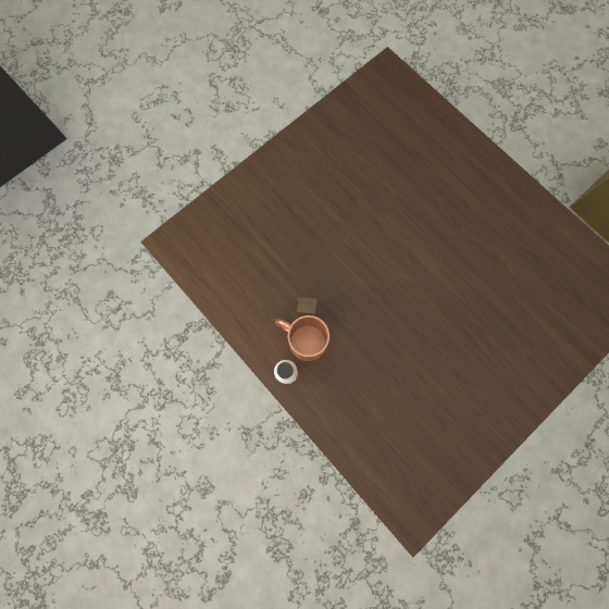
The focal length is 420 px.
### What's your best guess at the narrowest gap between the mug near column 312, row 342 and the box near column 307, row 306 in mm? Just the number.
8

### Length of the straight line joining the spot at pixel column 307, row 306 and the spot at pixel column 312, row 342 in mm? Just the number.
99

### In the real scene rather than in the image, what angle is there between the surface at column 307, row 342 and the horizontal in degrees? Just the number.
0

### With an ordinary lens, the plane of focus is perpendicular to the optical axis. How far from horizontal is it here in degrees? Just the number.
12

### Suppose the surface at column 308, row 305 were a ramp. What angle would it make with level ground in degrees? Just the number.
0

